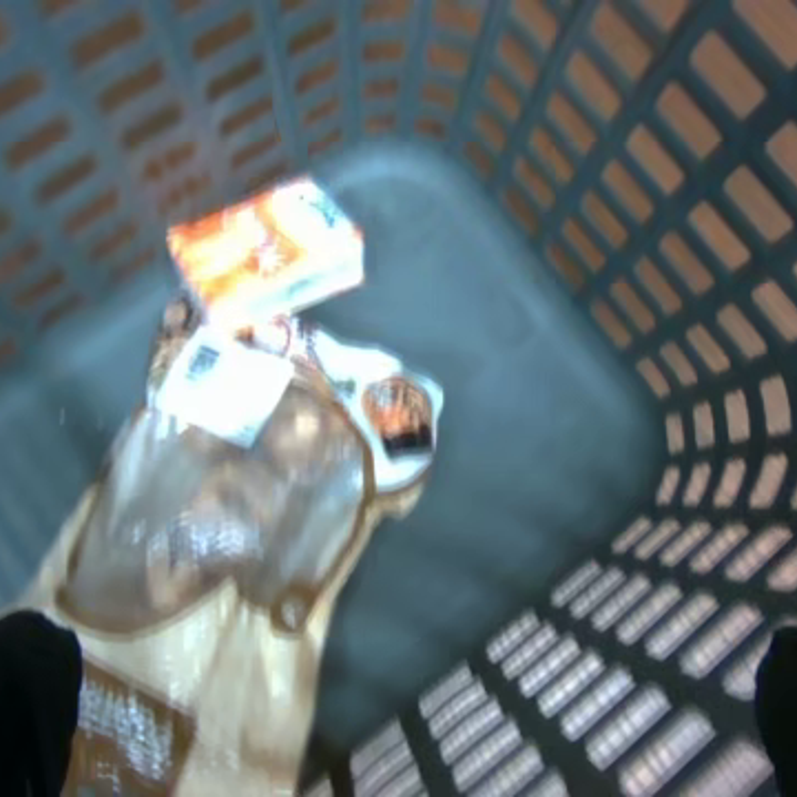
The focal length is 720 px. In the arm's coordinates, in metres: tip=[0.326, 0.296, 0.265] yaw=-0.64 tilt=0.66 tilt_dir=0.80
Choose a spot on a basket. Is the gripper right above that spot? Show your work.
Basket: pixel (736, 213)
Going straight down, the gripper lands at: (358, 578)
Gap right in the picture ≈ 0.116 m
Gap up in the picture ≈ 0.122 m
Picture right, in the arm's axes = (cos(yaw), sin(yaw)) = (cos(-0.64), sin(-0.64)) = (0.802, -0.597)
Picture up, in the arm's axes = (-sin(yaw), cos(yaw)) = (0.597, 0.802)
Move = gap right × picture right + gap up × picture up = 0.116 × (0.802, -0.597) + 0.122 × (0.597, 0.802) = (0.166, 0.029) m
New position = tip + move = (0.326, 0.296) + (0.166, 0.029) = (0.492, 0.325) m
Distance to move = √(0.166² + 0.029²) = 0.169 m
Lined up (within 0.02 m)? 0.169 ≥ 0.02, so no
